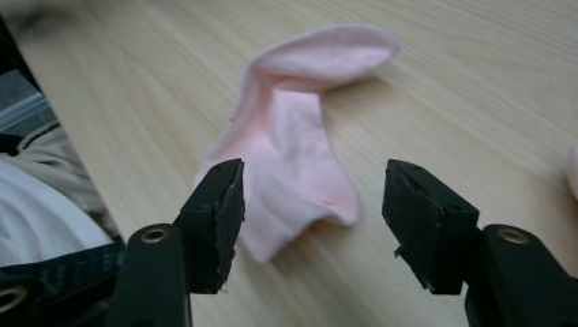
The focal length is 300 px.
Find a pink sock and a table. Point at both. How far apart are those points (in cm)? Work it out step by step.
Pink sock: pixel (296, 156), depth ≈ 17.4 cm
Table: pixel (479, 89), depth ≈ 19.4 cm
Difference in the image plane ≈ 12.9 cm
Depth difference = 19.4 − 17.4 = 2.0 cm
Distance = √(difference in the image plane² + depth difference²) = √(12.9² + 2.0²) = 13.1 cm
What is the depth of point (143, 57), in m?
0.24
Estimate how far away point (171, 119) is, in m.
0.20
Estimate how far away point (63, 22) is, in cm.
27.3
